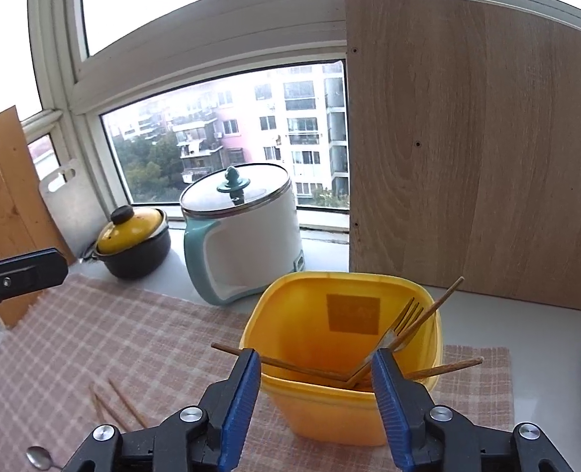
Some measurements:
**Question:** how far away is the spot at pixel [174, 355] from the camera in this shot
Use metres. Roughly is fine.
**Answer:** around 0.38 metres

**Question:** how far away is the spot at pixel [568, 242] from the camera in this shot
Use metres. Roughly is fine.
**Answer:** around 0.30 metres

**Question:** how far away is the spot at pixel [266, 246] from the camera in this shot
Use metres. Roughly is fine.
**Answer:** around 0.42 metres

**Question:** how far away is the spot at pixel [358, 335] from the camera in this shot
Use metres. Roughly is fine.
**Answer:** around 0.29 metres

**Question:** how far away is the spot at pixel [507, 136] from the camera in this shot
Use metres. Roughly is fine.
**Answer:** around 0.29 metres

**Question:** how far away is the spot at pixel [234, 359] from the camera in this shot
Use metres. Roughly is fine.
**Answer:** around 0.36 metres

